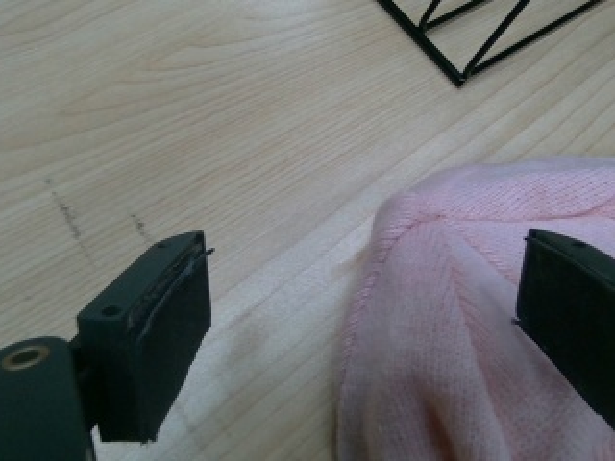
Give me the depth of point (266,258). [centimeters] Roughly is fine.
Maybe 16 centimeters.
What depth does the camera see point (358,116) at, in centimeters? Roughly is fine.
The depth is 18 centimeters.
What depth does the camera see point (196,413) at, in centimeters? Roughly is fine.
Its depth is about 14 centimeters.
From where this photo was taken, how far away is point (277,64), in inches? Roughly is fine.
Somewhere near 8 inches.
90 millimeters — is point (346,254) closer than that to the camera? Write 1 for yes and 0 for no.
0
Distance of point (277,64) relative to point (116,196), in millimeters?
About 91 millimeters apart.
